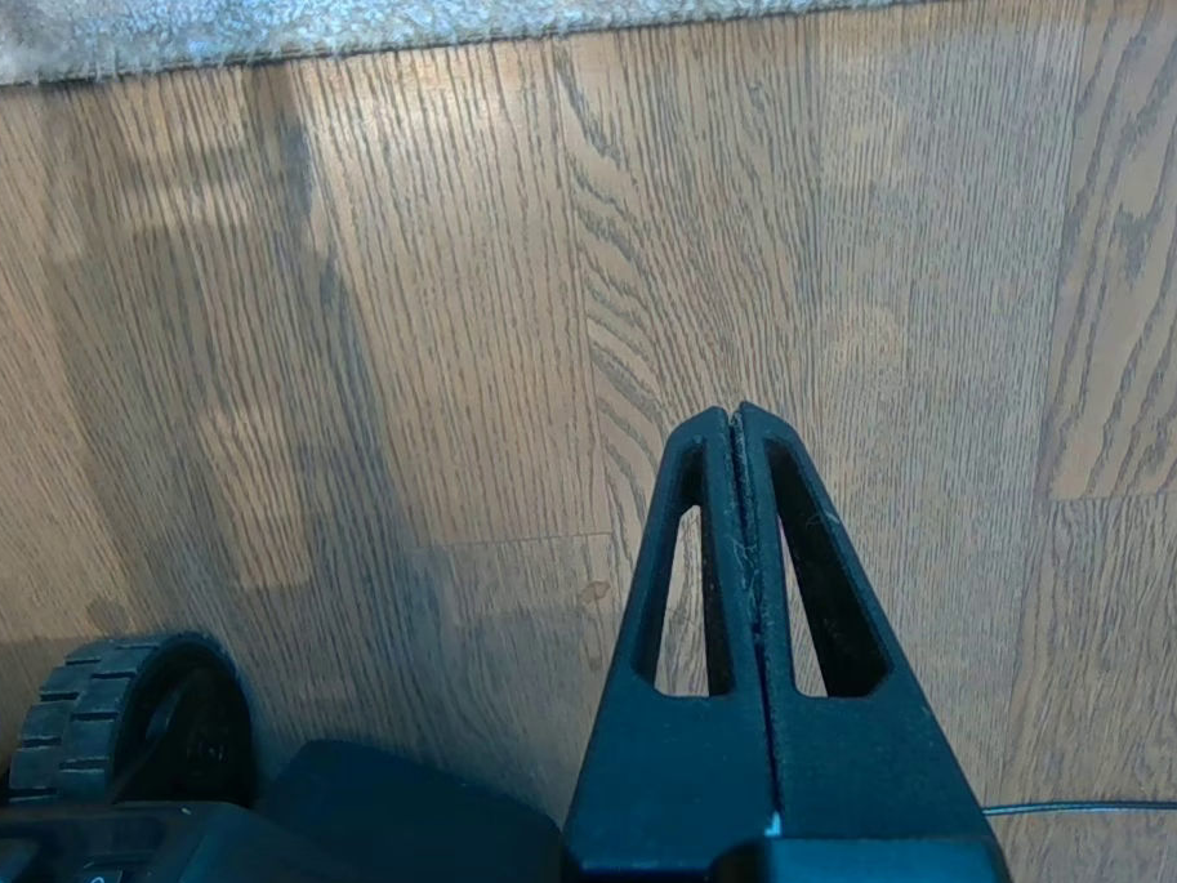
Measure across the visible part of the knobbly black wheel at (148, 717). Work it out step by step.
True size ≈ 12.7 cm
Opposite edges: (26, 717), (249, 718)
Apparent size = √((249 - 26)² + (718 - 717)²) = 223 px
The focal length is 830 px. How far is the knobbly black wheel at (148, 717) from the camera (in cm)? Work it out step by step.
Distance from the camera = focal length × true size / apparent size = 830 × 12.7 / 223 = 47.3 cm
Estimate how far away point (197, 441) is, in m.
0.48
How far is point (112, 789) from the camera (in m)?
0.42
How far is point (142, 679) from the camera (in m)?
0.46
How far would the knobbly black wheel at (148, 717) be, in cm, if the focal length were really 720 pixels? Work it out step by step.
Distance from the camera = focal length × true size / apparent size = 720 × 12.7 / 223 = 41.0 cm
